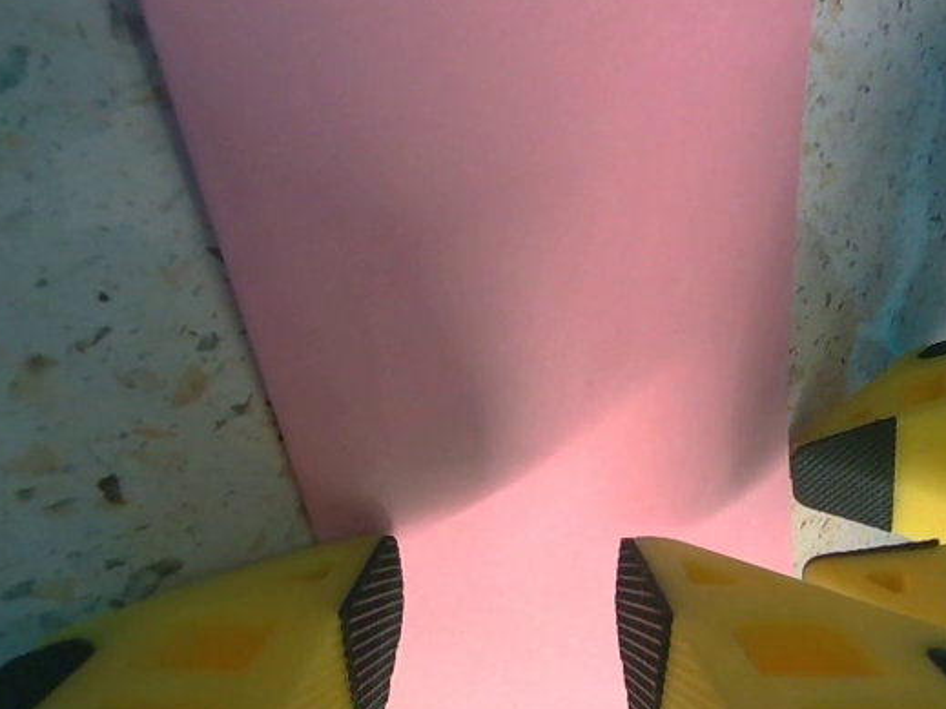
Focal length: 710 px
Input: With depth held fixed, what translation aligns the gripper with the paper near [498, 199]? In centimeters, please. Write "N/A" for anything that's not in the picture.
Output: 0.1 left and 4.6 up
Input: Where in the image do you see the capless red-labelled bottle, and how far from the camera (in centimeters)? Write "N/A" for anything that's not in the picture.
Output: N/A
